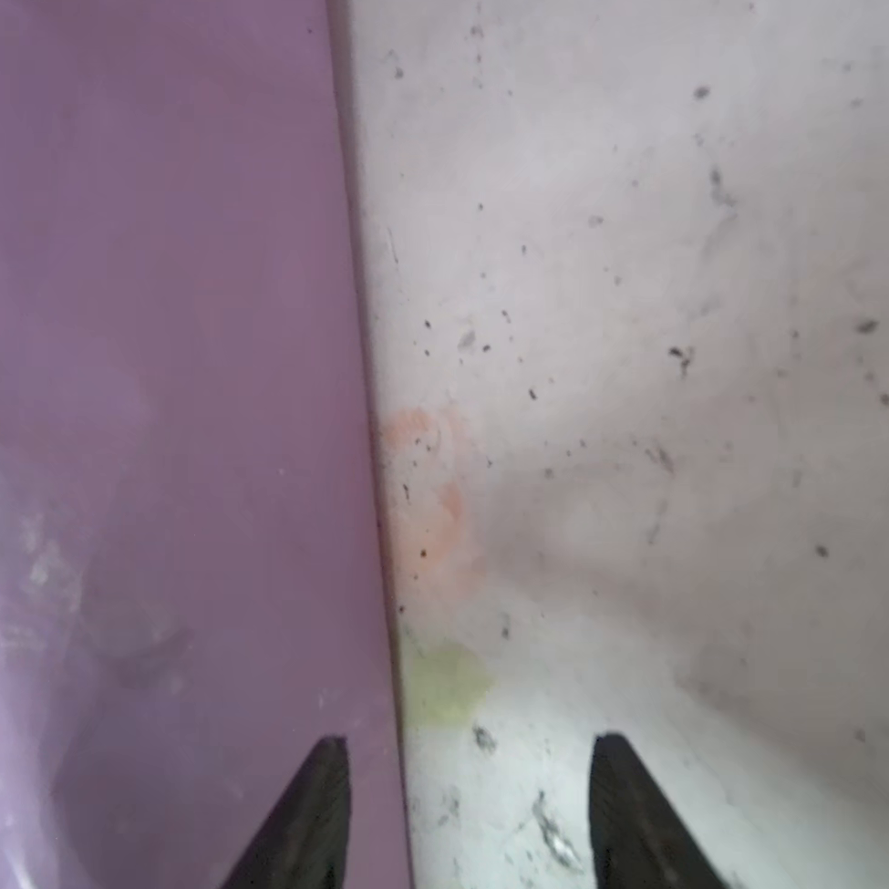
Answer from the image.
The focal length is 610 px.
To be in line with the lilac paper at (118, 405), the fingertips should slide 6 cm to the left.
The up/down move of the end effector in its own frame that lines it up with the lilac paper at (118, 405) is 4 cm up.
Only counting the approach direction, the lilac paper at (118, 405) is forward of the fingertip plane by 3 cm.
